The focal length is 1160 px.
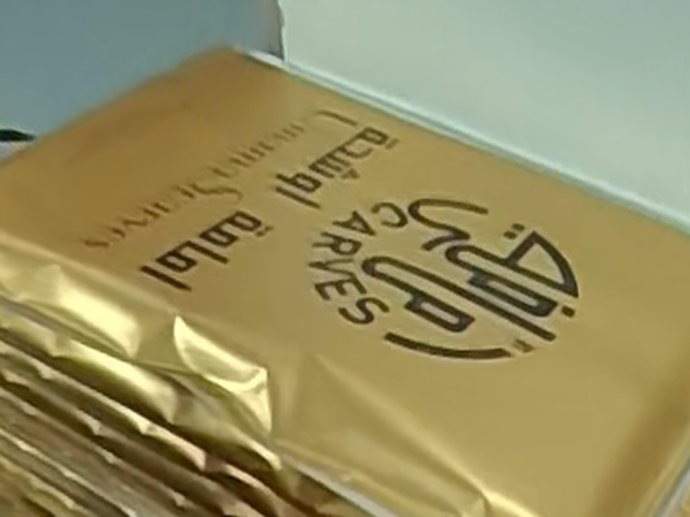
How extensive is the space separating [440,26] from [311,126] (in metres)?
0.169

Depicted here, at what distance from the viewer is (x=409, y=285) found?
47.5 cm

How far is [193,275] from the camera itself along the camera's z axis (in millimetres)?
467

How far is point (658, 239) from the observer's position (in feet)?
1.533

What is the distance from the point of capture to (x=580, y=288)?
0.471m

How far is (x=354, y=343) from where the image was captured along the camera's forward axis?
1.456 feet

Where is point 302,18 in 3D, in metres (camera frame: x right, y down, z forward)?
(-0.029, -0.169, 0.828)

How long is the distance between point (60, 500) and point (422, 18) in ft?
1.135

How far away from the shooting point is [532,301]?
1.544 ft

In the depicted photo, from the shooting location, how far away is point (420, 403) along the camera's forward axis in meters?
0.426

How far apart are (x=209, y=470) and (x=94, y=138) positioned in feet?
0.616

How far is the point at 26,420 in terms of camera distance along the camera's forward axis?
50.0 centimetres

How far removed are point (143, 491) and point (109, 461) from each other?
0.019 m

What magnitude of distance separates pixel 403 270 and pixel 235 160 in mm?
101

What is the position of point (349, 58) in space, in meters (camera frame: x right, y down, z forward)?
(0.004, -0.146, 0.857)

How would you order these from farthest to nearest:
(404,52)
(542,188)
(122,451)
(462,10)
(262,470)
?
(404,52), (462,10), (542,188), (122,451), (262,470)

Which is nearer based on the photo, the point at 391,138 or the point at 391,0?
the point at 391,138

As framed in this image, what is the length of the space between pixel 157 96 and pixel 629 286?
0.248 m

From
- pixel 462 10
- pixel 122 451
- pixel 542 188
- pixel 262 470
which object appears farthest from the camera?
pixel 462 10

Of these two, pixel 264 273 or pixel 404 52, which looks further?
pixel 404 52

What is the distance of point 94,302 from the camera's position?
0.457 meters

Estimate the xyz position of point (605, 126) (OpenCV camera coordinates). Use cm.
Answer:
(19.0, -9.6, 83.7)

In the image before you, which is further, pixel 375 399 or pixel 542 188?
pixel 542 188
